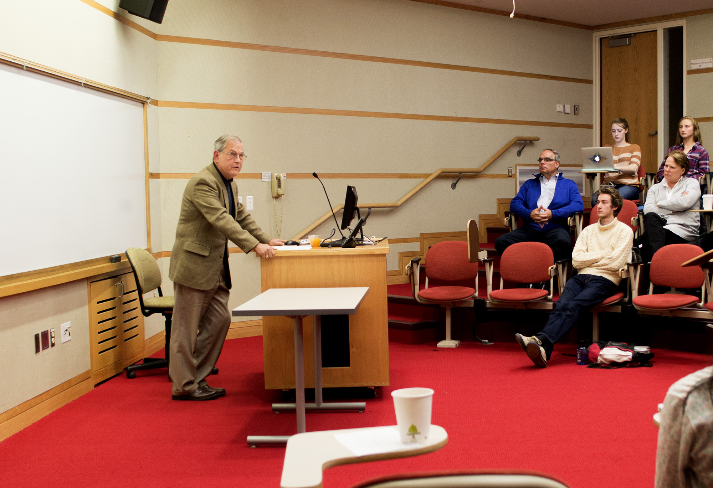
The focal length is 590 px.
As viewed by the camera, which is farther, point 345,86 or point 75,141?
point 345,86

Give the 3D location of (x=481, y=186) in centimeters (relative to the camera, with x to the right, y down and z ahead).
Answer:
(150, -68, 705)

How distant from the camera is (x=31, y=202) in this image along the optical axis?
3463 millimetres

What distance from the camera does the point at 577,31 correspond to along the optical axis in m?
7.71

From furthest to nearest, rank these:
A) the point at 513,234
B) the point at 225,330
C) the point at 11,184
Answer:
1. the point at 513,234
2. the point at 225,330
3. the point at 11,184

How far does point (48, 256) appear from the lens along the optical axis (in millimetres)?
3629

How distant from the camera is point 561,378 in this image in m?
3.93

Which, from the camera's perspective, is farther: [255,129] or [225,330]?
[255,129]

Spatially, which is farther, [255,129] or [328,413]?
[255,129]

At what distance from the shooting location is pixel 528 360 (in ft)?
14.5

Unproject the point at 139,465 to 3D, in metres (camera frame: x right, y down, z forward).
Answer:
(-1.01, 1.03, 2.73)

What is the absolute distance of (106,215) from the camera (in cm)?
432

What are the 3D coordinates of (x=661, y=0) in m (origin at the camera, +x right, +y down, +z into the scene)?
(3.62, -2.89, 6.98)

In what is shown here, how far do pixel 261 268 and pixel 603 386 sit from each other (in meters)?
2.26

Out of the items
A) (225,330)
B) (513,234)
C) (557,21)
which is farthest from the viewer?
(557,21)

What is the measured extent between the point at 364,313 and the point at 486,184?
394 centimetres

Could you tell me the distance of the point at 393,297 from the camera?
219 inches

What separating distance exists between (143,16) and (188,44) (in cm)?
82

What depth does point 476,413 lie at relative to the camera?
3289 mm

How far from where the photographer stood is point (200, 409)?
3.54 metres

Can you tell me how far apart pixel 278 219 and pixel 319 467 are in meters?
4.68

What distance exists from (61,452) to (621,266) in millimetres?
3956

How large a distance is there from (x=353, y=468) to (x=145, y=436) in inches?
46.5
